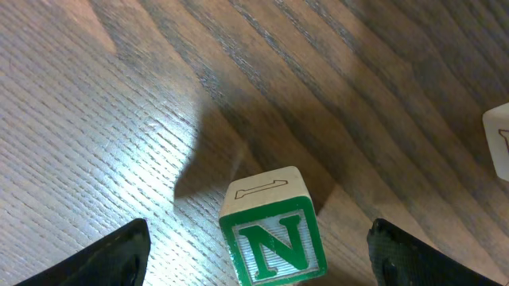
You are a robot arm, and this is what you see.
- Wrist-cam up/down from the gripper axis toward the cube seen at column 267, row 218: Up.
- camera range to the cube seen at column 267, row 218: 8 cm.
